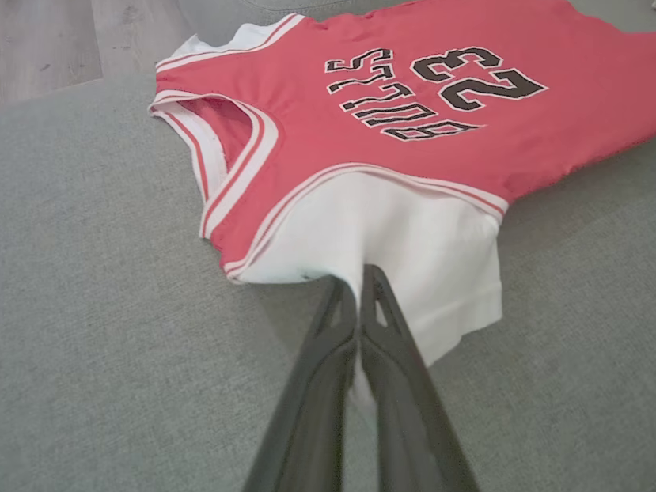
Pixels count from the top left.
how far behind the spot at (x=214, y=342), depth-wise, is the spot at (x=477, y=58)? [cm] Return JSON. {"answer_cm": 12.5}
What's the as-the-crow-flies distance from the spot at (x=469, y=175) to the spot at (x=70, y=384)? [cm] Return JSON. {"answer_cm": 24.4}
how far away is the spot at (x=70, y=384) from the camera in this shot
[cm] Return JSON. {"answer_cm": 19.8}
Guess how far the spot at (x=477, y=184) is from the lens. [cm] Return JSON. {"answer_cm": 22.1}
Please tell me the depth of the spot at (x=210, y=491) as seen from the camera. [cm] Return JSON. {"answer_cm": 17.0}
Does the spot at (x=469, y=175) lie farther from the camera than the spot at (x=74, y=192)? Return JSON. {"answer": false}
